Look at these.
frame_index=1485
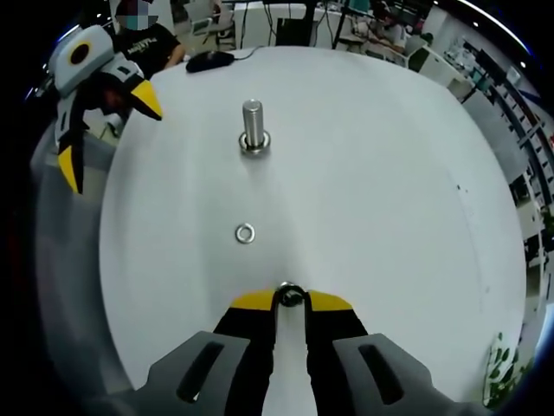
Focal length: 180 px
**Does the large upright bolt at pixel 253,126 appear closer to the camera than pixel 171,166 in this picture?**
Yes

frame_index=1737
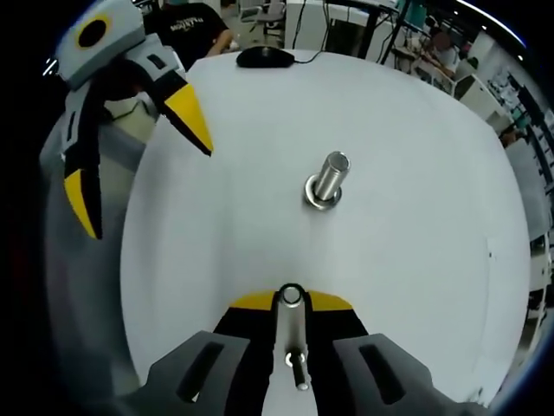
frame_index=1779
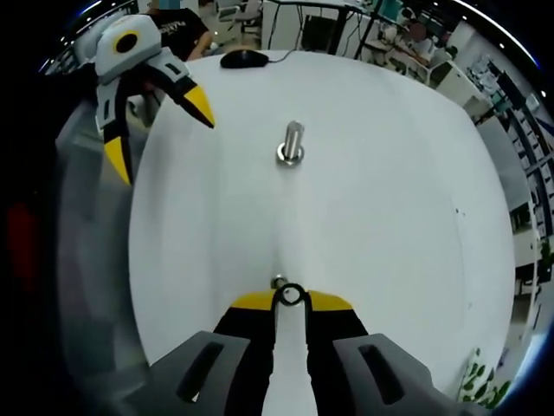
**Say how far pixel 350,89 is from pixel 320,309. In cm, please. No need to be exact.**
41 cm

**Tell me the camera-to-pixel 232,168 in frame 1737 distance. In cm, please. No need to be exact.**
19 cm

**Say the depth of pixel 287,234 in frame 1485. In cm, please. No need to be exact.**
17 cm

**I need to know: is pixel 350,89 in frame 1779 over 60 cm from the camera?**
No

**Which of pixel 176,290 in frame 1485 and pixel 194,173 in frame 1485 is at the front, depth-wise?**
Pixel 176,290 in frame 1485

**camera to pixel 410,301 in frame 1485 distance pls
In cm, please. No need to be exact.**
16 cm

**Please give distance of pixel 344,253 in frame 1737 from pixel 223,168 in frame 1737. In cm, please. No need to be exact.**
16 cm

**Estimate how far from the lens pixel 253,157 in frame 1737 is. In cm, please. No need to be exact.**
20 cm

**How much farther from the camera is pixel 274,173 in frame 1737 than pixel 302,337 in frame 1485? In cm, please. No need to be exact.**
5 cm

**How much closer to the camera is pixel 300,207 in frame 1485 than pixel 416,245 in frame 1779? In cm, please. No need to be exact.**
4 cm

